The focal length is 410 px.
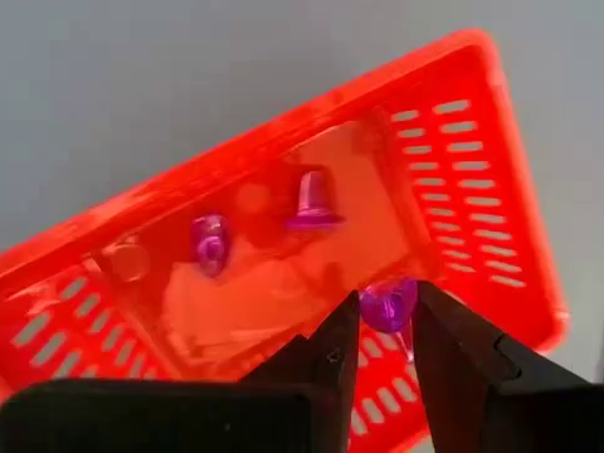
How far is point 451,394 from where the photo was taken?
6.8 cm

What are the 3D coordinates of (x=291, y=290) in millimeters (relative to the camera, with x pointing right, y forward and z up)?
(-4, 168, -26)

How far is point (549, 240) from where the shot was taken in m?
0.202

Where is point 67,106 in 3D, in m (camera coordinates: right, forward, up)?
(-0.076, 0.138, 0.039)

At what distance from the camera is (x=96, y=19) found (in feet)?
0.442

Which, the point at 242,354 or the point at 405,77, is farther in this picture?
the point at 242,354

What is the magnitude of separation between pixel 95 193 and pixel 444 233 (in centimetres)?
13.2

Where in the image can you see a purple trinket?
[388, 303]

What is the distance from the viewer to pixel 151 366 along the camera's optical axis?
0.506ft

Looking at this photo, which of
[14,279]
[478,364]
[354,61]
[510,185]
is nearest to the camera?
[478,364]

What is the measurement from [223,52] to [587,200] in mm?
193

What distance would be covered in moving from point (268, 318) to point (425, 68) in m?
0.111

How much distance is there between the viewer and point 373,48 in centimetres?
15.8

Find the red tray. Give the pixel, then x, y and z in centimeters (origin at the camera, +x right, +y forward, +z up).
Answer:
(481,189), at (6.0, 13.2, 1.2)

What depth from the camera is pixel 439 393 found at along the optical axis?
74 millimetres

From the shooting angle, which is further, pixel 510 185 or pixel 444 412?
pixel 510 185

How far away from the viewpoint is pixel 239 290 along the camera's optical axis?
16.2 centimetres

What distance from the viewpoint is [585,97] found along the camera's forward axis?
0.621ft

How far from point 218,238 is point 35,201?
6.0 centimetres
